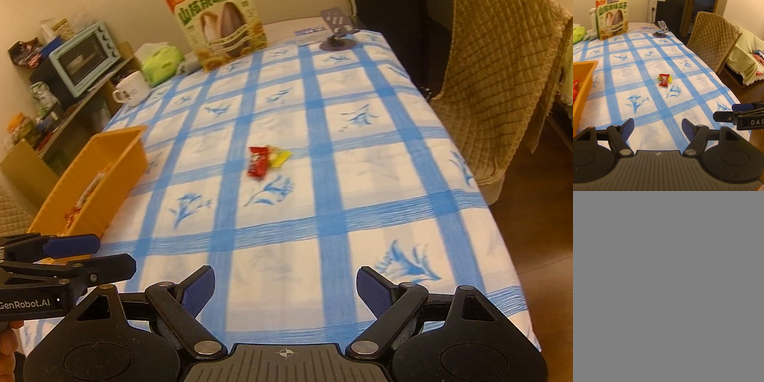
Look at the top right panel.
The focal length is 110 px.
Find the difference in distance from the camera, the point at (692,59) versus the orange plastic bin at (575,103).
approximately 29.6 cm
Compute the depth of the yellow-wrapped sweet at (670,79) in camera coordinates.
approximately 35.0 cm
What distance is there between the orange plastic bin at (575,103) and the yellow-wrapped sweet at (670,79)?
approximately 27.5 cm
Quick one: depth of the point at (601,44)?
approximately 45.2 cm
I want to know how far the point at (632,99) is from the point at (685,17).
approximately 283.4 cm
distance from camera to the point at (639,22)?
approximately 73.7 cm
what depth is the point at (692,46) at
approximately 95.8 cm
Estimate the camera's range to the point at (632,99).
approximately 28.1 cm
